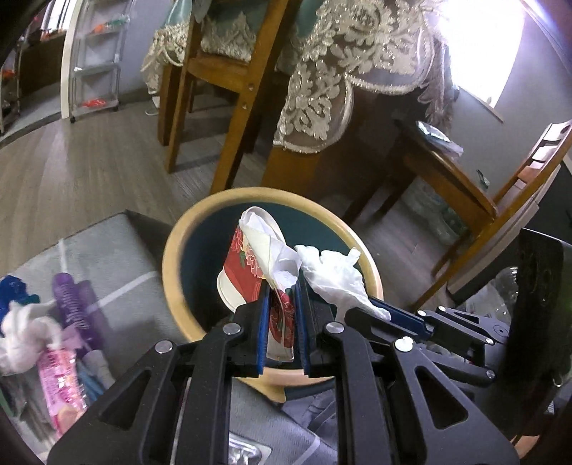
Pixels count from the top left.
Pick the nearer of the grey cloth at (118, 258) and the crushed red-and-white paper cup at (247, 265).
[A] the crushed red-and-white paper cup [B] the grey cloth
=> [A] the crushed red-and-white paper cup
Where along the depth axis is the round bin at (179, 250), counting from the camera?
[A] 20 centimeters [B] 98 centimeters [C] 45 centimeters
=> [A] 20 centimeters
Which of point (284, 235) and point (356, 215) is the camera farther from?
[A] point (356, 215) [B] point (284, 235)
=> [A] point (356, 215)
Where along the depth axis is point (418, 180), counting from the camera?
[A] 55 centimeters [B] 203 centimeters [C] 28 centimeters [D] 105 centimeters
=> [D] 105 centimeters
Quick check: how far is the crushed red-and-white paper cup at (247, 265) from the grey cloth at (118, 258)?
[A] 8 centimeters [B] 18 centimeters [C] 38 centimeters
=> [B] 18 centimeters
From where the camera is, is point (394, 327) the more distant one compared to point (422, 198)?
[A] No [B] Yes
=> [A] No
Can you see whether point (168, 183) or point (108, 290) is farther from the camera?
[A] point (168, 183) [B] point (108, 290)
=> [A] point (168, 183)
